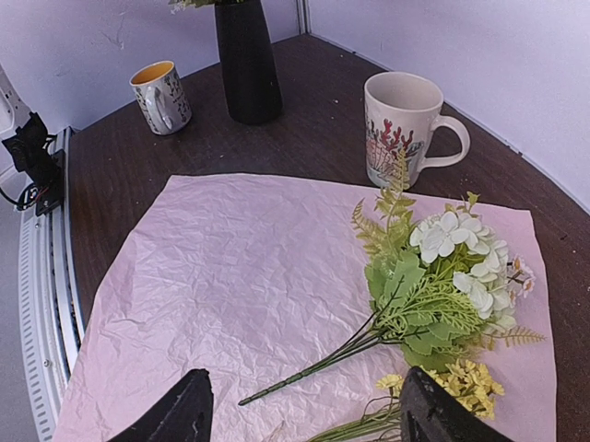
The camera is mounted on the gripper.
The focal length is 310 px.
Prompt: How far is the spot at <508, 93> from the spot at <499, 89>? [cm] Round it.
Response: The actual distance between the spot at <508, 93> and the spot at <499, 89> is close to 2cm.

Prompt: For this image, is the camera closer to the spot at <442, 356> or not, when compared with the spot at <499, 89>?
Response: yes

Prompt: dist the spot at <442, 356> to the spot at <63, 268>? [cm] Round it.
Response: distance from the spot at <442, 356> to the spot at <63, 268> is roughly 52cm

